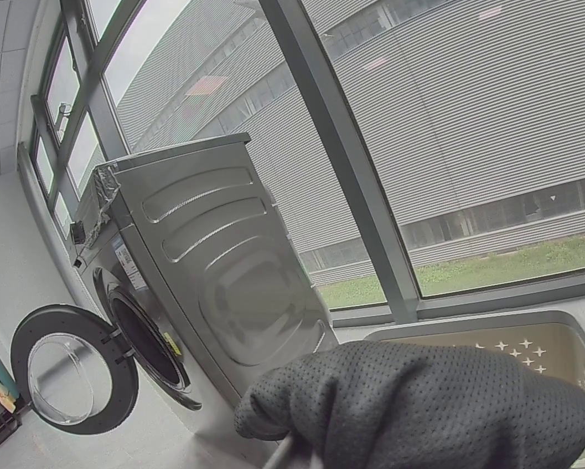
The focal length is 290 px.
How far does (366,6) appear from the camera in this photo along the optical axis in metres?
0.793

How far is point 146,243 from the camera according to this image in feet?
1.641

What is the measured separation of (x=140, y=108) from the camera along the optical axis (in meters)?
1.592

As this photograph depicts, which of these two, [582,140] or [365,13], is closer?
[582,140]

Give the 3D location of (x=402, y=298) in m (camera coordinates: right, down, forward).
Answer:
(0.382, 0.224, 0.944)

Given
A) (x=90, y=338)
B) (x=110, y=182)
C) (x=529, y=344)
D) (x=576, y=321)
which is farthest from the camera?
(x=90, y=338)

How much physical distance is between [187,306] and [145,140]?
59.95 inches

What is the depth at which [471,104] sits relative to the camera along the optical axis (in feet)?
2.421

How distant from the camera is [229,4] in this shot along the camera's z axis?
1.024m

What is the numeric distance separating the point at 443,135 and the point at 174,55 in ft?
4.315

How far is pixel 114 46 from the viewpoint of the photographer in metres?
1.550

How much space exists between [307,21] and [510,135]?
77.9 centimetres

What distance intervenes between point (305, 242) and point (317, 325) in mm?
533

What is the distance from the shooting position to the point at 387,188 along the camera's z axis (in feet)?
3.269

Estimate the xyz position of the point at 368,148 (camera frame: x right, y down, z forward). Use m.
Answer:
(0.263, -0.308, 0.981)

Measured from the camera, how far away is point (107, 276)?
2.168 ft

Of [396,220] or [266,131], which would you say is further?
[266,131]

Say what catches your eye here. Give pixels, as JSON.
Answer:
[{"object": "cloth", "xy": [426, 417]}]
